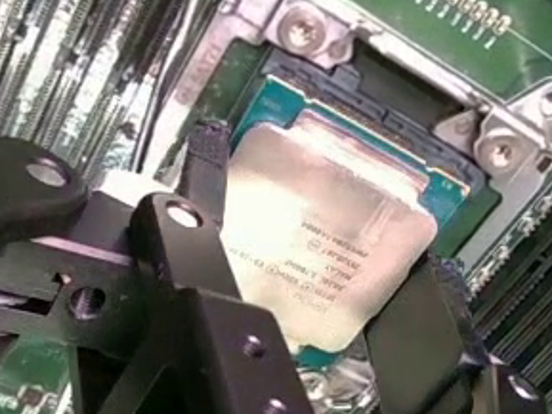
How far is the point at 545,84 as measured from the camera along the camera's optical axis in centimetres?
15.1

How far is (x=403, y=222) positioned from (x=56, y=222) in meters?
0.071

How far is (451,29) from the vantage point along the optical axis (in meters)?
0.147

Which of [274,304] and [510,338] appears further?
[510,338]

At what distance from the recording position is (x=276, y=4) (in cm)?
14.4

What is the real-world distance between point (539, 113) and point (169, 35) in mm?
74

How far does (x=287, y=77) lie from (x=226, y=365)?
0.080 meters

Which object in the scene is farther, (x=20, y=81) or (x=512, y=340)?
(x=512, y=340)

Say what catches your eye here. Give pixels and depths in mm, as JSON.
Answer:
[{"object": "socket", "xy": [400, 98], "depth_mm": 153}]

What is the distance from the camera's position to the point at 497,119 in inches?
5.89

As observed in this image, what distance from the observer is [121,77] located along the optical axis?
149 millimetres

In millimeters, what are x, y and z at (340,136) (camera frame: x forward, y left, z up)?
(146, -12, 13)

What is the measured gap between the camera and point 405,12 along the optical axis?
0.145 meters

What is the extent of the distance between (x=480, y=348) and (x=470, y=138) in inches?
1.78

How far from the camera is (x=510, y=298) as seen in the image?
0.173 metres

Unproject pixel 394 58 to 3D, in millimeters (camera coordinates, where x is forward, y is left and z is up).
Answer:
(141, -21, 27)

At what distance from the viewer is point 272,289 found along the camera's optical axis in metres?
0.153

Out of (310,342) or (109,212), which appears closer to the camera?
(109,212)
